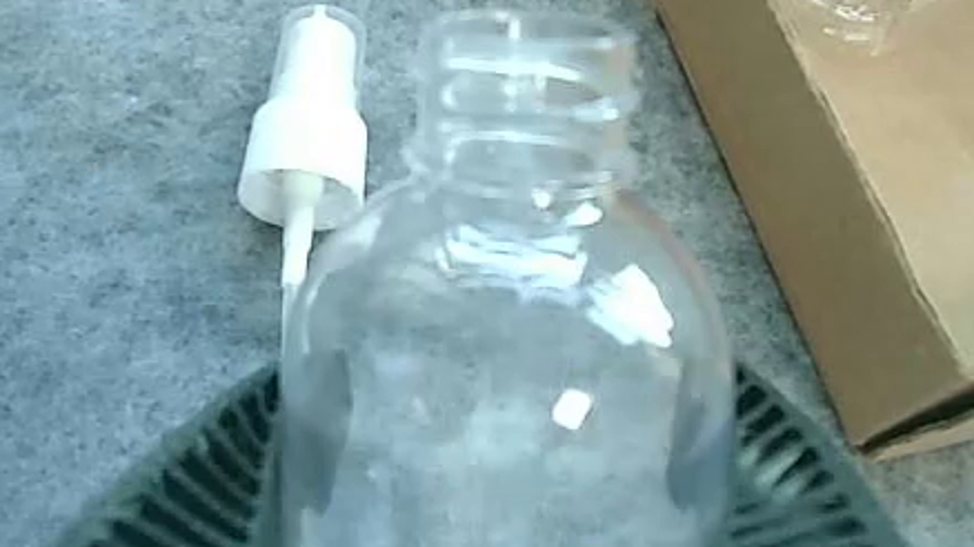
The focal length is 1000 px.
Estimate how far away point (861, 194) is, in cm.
17.3
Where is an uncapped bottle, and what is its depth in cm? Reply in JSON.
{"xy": [503, 383], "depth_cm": 10.7}
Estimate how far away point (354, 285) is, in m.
0.116
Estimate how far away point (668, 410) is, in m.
0.108
